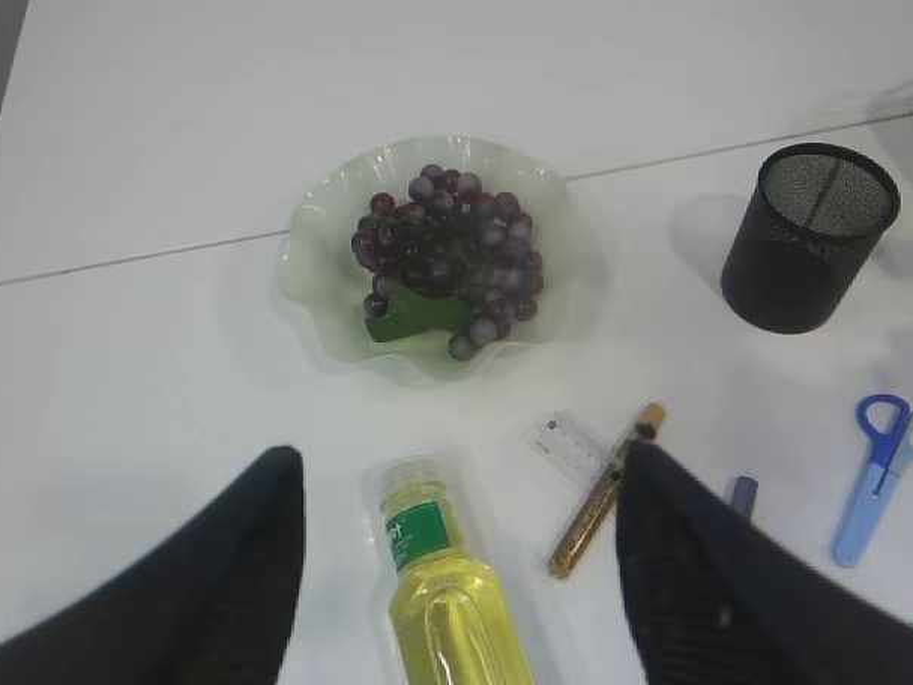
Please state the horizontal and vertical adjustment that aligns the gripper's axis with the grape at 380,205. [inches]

Left 2.1 inches, then down 2.2 inches.

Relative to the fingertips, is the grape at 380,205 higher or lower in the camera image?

Higher.

